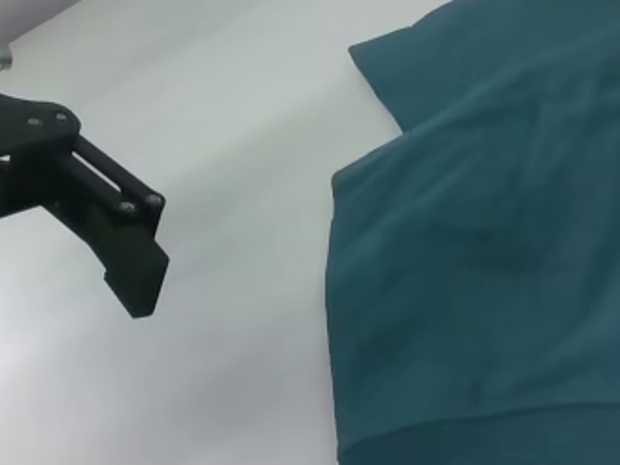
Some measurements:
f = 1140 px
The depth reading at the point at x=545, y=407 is 13.8 inches.
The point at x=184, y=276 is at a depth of 18.8 inches.
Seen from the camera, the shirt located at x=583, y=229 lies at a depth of 15.7 inches.
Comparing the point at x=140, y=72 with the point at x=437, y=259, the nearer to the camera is the point at x=437, y=259.
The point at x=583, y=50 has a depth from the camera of 18.3 inches.
